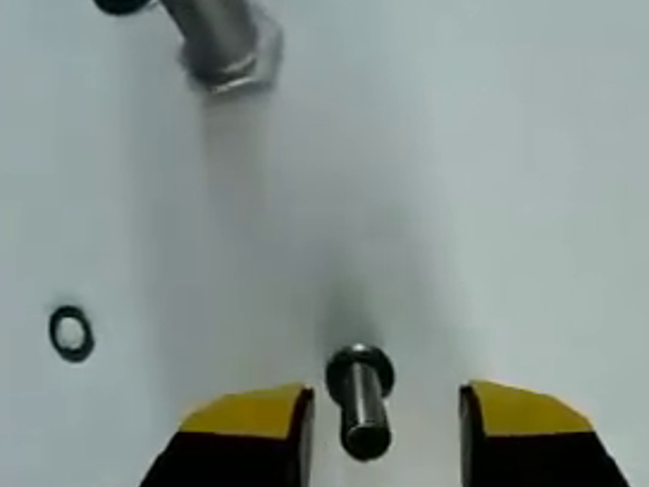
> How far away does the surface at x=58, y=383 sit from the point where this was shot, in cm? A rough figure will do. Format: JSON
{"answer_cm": 15}
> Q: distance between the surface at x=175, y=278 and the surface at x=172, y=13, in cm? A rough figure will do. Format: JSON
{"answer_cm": 8}
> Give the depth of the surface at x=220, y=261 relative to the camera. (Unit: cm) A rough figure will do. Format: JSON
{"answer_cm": 15}
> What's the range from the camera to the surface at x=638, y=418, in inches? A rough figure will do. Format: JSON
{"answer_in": 6}
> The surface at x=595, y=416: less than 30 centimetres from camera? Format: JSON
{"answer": true}
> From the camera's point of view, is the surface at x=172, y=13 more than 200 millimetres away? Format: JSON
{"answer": false}
